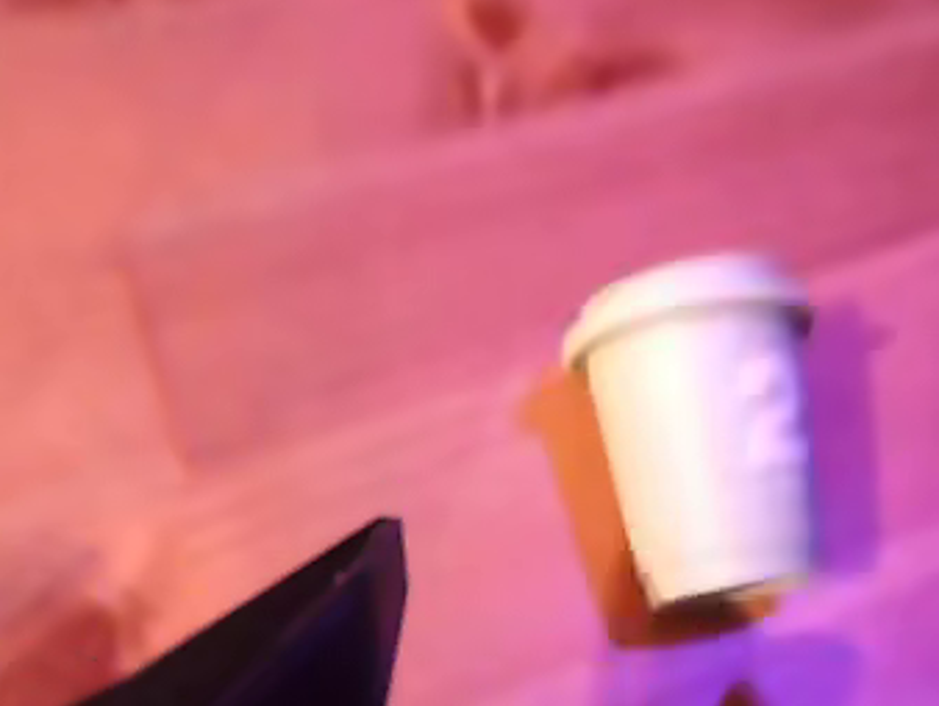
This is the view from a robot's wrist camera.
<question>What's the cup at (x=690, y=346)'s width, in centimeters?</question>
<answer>2.7 cm.</answer>
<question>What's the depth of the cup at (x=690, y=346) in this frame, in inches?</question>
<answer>6.4 in.</answer>
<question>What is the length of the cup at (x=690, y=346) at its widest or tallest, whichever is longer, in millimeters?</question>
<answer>43 mm.</answer>
